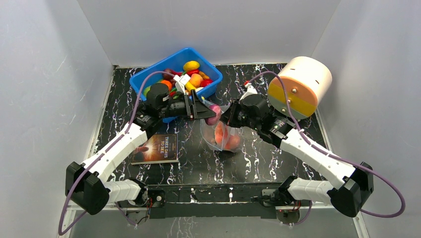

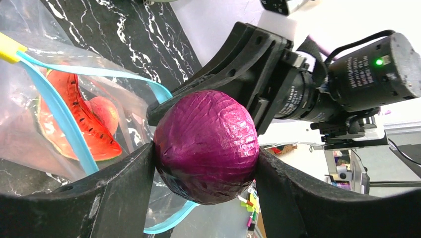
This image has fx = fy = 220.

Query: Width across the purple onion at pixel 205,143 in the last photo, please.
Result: 6.0 cm
